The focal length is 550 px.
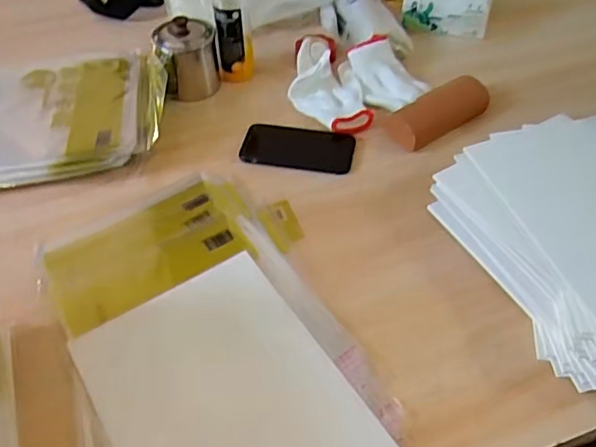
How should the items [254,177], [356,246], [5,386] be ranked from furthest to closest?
1. [254,177]
2. [356,246]
3. [5,386]

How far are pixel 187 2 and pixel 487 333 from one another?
678 millimetres

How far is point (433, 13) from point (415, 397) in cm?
63.6

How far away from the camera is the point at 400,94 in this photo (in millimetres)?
800

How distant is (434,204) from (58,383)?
0.450 metres

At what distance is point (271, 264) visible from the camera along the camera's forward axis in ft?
2.032

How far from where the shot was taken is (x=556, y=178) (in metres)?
0.639

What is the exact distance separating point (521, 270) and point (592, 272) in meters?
0.102

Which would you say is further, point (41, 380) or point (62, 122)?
point (62, 122)

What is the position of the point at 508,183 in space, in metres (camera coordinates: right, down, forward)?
(0.242, -0.046, 0.634)

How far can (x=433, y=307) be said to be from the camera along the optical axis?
0.590 meters

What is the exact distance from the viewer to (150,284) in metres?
0.614

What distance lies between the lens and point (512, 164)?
64.4 cm

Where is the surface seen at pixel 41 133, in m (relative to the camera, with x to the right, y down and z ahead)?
(-0.340, -0.119, 0.736)

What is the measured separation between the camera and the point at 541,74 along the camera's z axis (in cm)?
88.8

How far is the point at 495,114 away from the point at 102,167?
537 millimetres

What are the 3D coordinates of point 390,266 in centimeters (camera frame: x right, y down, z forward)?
(10.3, 4.8, 61.9)

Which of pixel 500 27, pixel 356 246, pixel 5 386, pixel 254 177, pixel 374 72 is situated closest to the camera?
pixel 5 386

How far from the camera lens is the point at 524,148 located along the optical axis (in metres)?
0.653

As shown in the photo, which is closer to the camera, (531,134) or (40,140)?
(531,134)

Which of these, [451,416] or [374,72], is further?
[374,72]

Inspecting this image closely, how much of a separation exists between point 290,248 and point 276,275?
44 millimetres

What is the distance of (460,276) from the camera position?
2.007 ft
